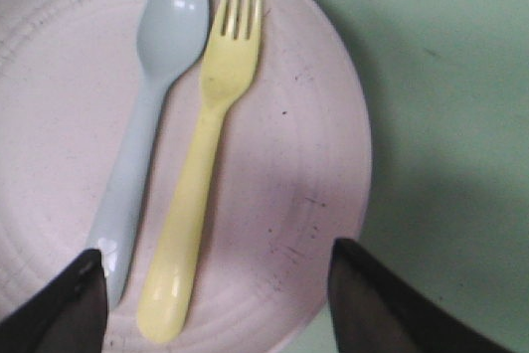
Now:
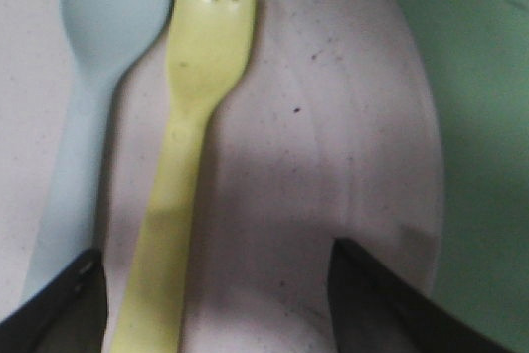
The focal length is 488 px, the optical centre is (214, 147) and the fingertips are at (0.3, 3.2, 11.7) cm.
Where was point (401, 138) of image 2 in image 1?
[349, 131]
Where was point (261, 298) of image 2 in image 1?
[254, 240]
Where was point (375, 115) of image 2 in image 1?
[334, 116]
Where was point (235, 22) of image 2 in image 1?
[245, 54]
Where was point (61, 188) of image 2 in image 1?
[124, 157]
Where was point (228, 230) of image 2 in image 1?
[234, 191]
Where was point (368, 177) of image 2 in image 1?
[328, 158]
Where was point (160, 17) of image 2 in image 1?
[198, 48]
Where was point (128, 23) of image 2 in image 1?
[178, 51]
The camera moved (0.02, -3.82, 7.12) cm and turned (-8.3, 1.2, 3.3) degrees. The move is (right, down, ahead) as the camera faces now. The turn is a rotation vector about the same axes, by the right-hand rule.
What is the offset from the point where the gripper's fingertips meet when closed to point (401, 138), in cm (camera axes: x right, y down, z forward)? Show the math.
Match in image 1: (349, 131)
Lens distortion: small
With the camera's turn undone = (349, 131) rotated by (8.3, -1.2, -3.3) degrees = (337, 52)
Disparity in y = 52 - 138 = -86 px
Pixels from centre = 52 - 147 = -95 px
Depth = (focal length · move down - pixels from centre · move ahead) / disparity = (488 · (-3.82) - (-95) · 7.12) / (-86) = (-1864.16 - (-676.4)) / (-86) = -1187.76 / (-86) = 13.8 cm
Right of the camera = (x - centre x) · depth / focal length = (401 - 214) · 13.8 / 488 = 5.3 cm
Down from the camera = (y - centre y) · depth / focal length = (138 - 147) · 13.8 / 488 = -0.3 cm
From the fingertips = (right, down, depth) - fingertips = (5.3, -0.3, 13.8) - (0.3, 3.2, 11.7) = (5.0, -3.5, 2.1) cm
Is that point where the fingertips would close? no
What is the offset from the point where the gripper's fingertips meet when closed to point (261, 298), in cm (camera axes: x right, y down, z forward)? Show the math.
Match in image 1: (254, 240)
Lens distortion: small
With the camera's turn undone = (254, 240) rotated by (8.3, -1.2, -3.3) degrees = (246, 166)
Disparity in y = 166 - 298 = -132 px
Pixels from centre = 166 - 147 = 19 px
Depth = (focal length · move down - pixels from centre · move ahead) / disparity = (488 · (-3.82) - 19 · 7.12) / (-132) = (-1864.16 - 135.28) / (-132) = -1999.44 / (-132) = 15.1 cm
Right of the camera = (x - centre x) · depth / focal length = (261 - 214) · 15.1 / 488 = 1.5 cm
Down from the camera = (y - centre y) · depth / focal length = (298 - 147) · 15.1 / 488 = 4.7 cm
From the fingertips = (right, down, depth) - fingertips = (1.5, 4.7, 15.1) - (0.3, 3.2, 11.7) = (1.2, 1.5, 3.4) cm
Is that point where the fingertips would close? no
